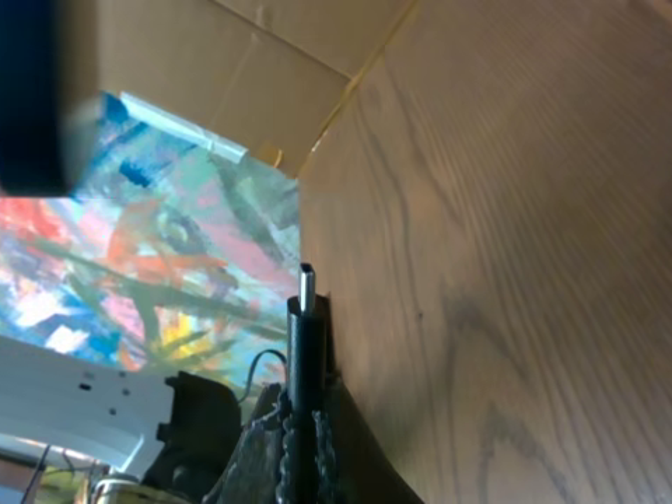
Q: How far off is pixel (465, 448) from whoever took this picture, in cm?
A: About 31.1 cm.
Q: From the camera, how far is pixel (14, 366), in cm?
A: About 29.2 cm.
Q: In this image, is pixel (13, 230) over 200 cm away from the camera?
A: No.
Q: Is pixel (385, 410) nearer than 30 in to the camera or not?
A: Yes.
